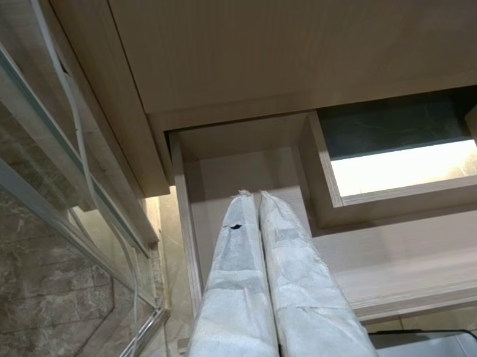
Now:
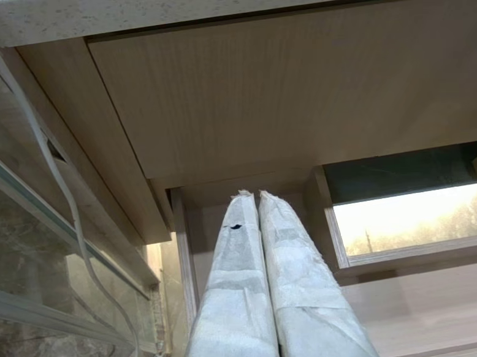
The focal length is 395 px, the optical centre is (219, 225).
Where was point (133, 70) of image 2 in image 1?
out of view
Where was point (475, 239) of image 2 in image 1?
[466, 180]
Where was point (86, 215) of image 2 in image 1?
[87, 146]
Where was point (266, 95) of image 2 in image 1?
[261, 16]
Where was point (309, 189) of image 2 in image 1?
[304, 140]
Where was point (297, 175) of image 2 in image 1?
[293, 124]
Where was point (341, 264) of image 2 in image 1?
[336, 205]
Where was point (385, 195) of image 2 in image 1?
[380, 149]
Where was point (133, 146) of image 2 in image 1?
[134, 73]
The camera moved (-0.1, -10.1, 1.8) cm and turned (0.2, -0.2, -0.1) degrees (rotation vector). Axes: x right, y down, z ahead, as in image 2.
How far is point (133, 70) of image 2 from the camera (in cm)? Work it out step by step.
Same point in image 1: out of view, so can't triangulate
Depth ≈ 38.4 cm
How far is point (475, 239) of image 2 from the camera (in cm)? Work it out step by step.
Same point in image 1: (466, 180)
Lens distortion: too large to triangulate
Depth ≈ 68.3 cm
